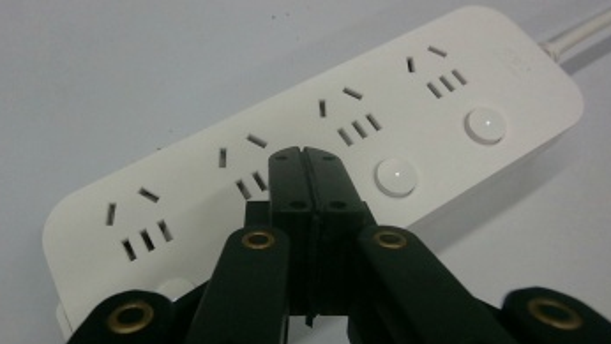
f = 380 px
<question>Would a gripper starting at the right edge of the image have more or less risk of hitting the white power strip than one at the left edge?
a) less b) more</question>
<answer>b</answer>
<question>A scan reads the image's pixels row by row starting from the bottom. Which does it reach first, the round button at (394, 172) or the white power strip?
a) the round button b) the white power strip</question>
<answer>a</answer>
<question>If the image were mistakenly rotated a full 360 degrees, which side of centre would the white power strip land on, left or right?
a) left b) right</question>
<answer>b</answer>
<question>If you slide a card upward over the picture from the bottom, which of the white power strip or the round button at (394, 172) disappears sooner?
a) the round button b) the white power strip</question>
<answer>a</answer>
